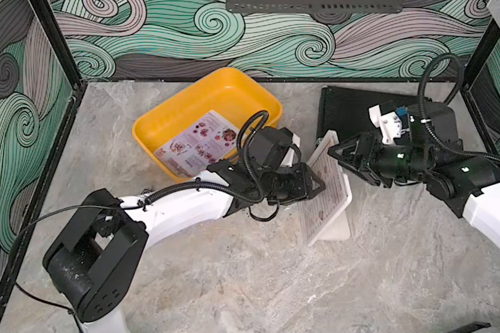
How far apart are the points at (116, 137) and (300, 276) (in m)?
0.596
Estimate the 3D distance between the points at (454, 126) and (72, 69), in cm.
104.4
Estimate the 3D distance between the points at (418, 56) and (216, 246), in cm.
80.2
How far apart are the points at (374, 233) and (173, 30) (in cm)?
74.6
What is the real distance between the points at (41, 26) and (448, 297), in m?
1.162
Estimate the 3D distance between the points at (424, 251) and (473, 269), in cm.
10.0
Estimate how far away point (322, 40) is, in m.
1.187
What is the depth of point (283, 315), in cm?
82.0
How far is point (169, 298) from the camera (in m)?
0.835
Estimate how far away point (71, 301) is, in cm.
46.3
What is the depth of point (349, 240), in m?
0.909
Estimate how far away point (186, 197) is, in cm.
56.2
